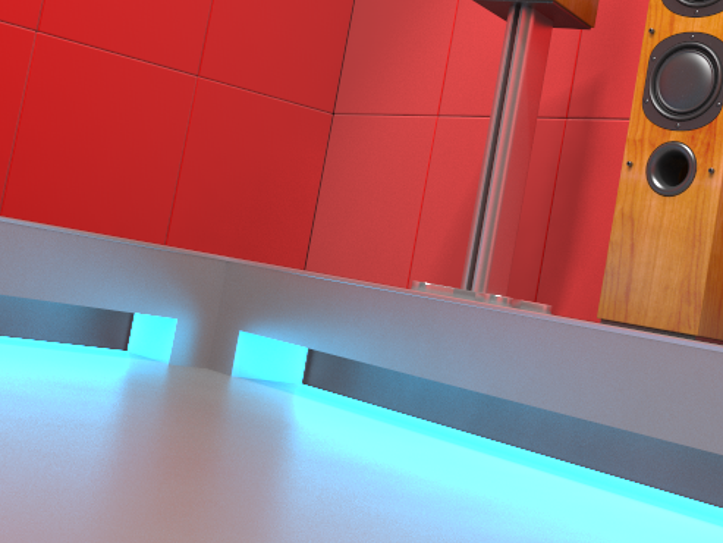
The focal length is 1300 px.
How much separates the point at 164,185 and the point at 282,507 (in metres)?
2.41

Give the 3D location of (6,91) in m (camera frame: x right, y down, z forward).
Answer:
(-0.93, -0.47, 3.41)

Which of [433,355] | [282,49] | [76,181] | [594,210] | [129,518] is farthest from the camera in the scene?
[282,49]

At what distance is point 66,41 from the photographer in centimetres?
350

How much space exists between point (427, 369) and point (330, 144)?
1786 millimetres

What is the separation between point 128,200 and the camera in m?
3.66

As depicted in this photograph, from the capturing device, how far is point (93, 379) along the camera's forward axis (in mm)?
2326

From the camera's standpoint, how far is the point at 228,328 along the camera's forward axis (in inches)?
114

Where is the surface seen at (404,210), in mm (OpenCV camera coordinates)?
(122, -175, 3724)

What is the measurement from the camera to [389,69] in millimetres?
3872

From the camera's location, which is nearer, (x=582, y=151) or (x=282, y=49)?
(x=582, y=151)

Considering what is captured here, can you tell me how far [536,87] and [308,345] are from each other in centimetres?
74

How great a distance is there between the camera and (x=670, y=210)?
229cm

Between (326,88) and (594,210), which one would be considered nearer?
(594,210)

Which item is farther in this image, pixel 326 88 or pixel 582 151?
pixel 326 88

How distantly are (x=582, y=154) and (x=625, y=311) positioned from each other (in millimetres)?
959

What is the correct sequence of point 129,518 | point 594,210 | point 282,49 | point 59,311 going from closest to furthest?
1. point 129,518
2. point 59,311
3. point 594,210
4. point 282,49

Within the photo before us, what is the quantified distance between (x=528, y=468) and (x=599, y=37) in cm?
145

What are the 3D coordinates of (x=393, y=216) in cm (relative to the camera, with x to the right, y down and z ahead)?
(9, -16, 376)

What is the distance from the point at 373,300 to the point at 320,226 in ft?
5.01

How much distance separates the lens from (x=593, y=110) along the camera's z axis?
3.21 m

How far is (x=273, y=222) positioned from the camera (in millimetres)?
3968

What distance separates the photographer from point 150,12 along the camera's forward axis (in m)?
3.64
